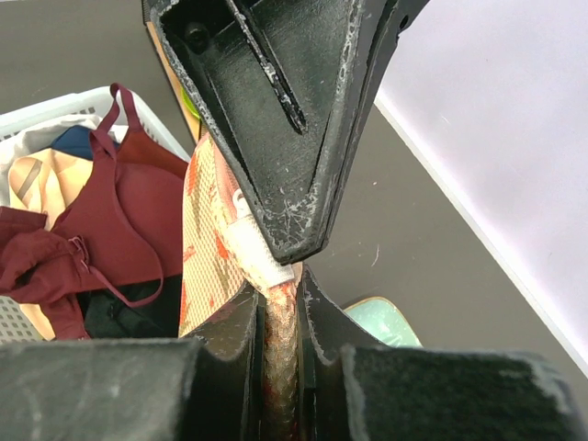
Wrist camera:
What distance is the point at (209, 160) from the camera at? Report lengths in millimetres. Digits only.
190

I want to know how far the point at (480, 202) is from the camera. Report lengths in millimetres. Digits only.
641

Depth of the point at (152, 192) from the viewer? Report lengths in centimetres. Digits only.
35

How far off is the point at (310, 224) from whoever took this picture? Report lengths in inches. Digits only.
4

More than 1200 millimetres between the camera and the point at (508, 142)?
no

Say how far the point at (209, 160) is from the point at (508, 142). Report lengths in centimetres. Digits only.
54

